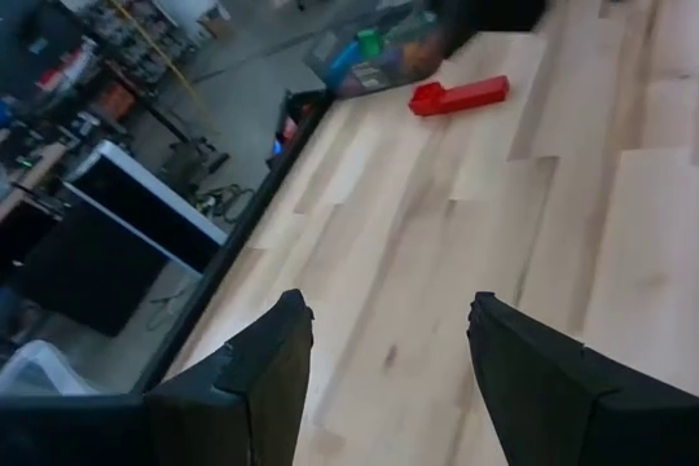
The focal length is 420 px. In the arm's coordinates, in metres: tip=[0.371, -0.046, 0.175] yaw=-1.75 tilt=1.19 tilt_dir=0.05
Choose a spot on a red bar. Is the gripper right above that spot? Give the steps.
Red bar: at (458, 95)
Where the gripper would land: below the image
Gap right in the image ≈ 0.027 m
Gap up in the image ≈ 0.363 m
Image right, in the arm's axes = (cos(yaw), sin(yaw)) = (cos(-1.75), sin(-1.75)) = (-0.178, -0.984)
Image up, in the arm's axes = (-sin(yaw), cos(yaw)) = (0.984, -0.178)
Move = gap right × image right + gap up × image up = 0.027 × (-0.178, -0.984) + 0.363 × (0.984, -0.178) = (0.352, -0.091) m
Goal = tip + move = (0.371, -0.046) + (0.352, -0.091) = (0.723, -0.137) m
Distance to move = √(0.352² + (-0.091)²) = 0.364 m
Lined up (within 0.02 m)? 0.364 ≥ 0.02, so no
